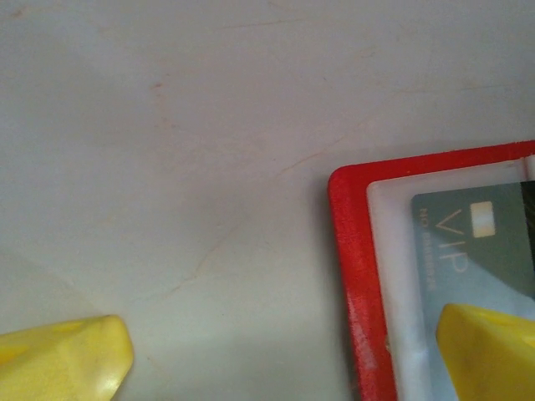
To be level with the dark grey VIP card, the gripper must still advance 20 mm.
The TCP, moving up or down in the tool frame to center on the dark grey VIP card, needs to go 18 mm up.
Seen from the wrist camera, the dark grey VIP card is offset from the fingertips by 64 mm right.
